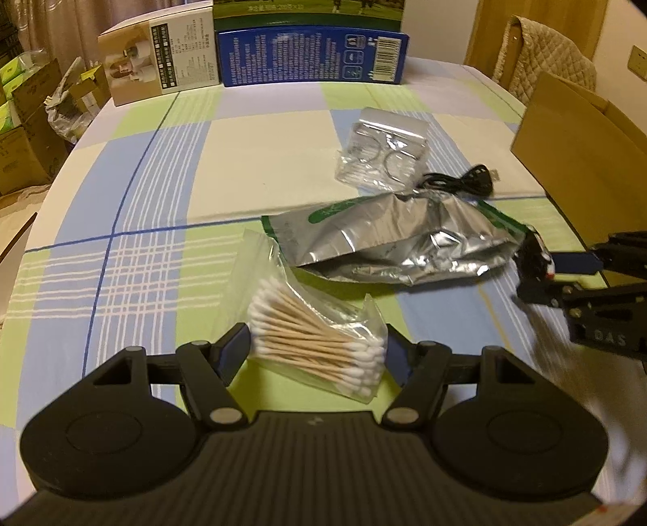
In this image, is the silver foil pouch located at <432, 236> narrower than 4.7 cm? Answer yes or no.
No.

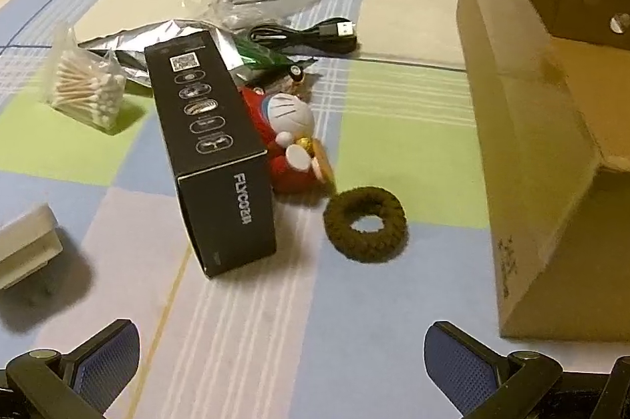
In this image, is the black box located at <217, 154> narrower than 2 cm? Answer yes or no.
No.

